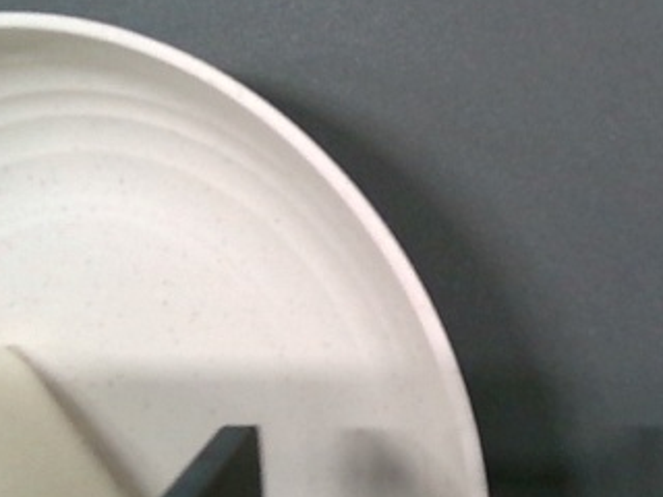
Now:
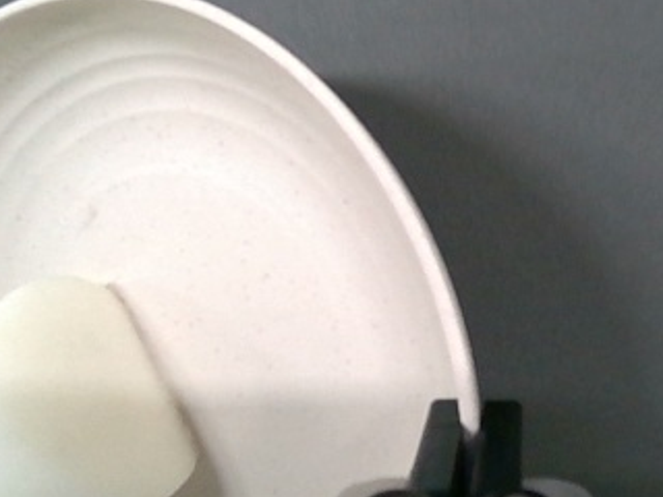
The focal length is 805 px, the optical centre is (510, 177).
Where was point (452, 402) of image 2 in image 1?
moved
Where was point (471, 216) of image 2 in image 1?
[425, 75]
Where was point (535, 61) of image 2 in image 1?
out of view
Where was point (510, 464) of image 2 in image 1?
on the gripper
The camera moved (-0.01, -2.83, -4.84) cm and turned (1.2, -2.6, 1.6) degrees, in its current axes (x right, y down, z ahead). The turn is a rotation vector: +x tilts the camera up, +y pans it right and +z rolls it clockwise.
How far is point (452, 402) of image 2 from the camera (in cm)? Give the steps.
Same point in image 1: it moved, so can't triangulate
Depth by eye: about 16.0 cm
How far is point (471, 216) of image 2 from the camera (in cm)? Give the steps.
Same point in image 1: (425, 75)
Lens distortion: small
Corrected for the turn = (425, 75) rotated by (-1.2, 2.6, -1.6) degrees = (459, 94)
Disparity in y = 94 - 216 = -122 px
Pixels from centre = 94 - 177 = -83 px
Depth = (focal length * move down - pixels from centre * move ahead) / disparity = (805 * (-2.83) - (-83) * (-4.84)) / (-122) = (-2278.15 - 401.72) / (-122) = -2679.87 / (-122) = 22.0 cm
